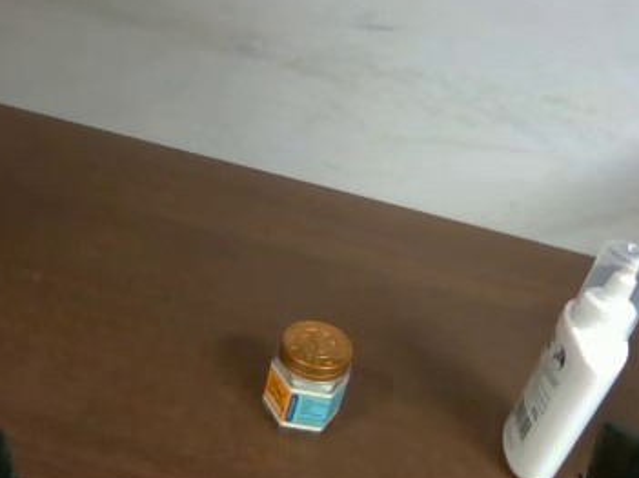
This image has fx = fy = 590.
(1) I need to know whether the small gold-lidded jar located at x=308, y=377 is too wide for fingers that open to 8 cm. Is it?
Solution: no
(2) Toward the small gold-lidded jar located at x=308, y=377: must the white bottle located at x=583, y=358 shift left or right in the frame?
Solution: left
